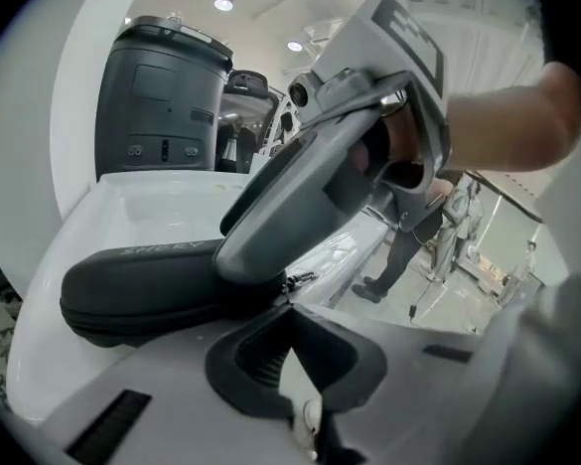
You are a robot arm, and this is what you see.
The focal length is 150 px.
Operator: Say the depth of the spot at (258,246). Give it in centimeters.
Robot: 6.8
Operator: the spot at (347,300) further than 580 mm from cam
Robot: Yes.
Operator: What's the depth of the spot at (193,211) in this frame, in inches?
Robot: 12.9
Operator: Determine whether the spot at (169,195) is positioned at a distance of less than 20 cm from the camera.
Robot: No.
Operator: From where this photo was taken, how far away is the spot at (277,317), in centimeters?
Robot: 7.3
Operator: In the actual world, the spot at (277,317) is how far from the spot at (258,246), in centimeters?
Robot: 3.9
